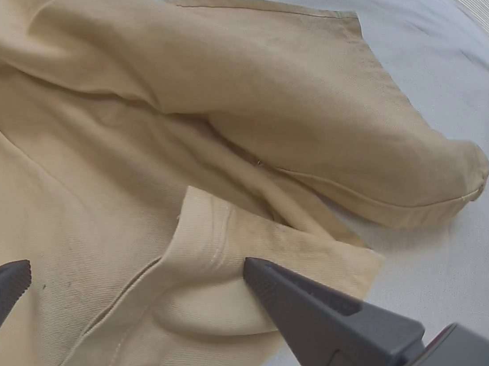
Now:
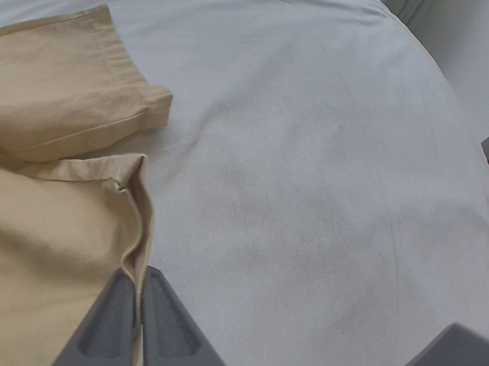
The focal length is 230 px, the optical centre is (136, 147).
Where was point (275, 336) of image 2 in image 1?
out of view
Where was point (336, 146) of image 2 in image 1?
out of view
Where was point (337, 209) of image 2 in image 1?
out of view
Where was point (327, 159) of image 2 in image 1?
out of view
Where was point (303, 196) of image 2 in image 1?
out of view
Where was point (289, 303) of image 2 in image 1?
out of view
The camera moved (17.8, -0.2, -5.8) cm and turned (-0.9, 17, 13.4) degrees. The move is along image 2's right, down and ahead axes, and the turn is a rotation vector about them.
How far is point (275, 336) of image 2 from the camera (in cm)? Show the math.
Same point in image 1: out of view, so can't triangulate
Depth by eye ≈ 11.3 cm
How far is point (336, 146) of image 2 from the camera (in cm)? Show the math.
Same point in image 1: out of view, so can't triangulate
Depth by eye ≈ 18.3 cm
